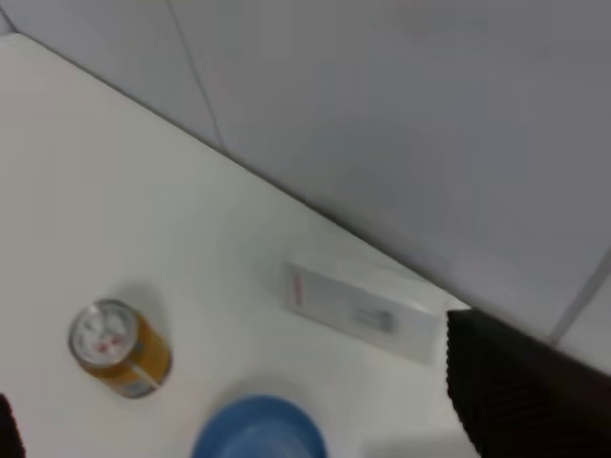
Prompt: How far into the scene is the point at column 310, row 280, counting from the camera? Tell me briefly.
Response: Roughly 55.5 centimeters.

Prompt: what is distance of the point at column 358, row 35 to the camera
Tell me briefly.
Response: 40.6 centimeters.

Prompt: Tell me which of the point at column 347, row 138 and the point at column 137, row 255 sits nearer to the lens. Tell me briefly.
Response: Closer: the point at column 347, row 138

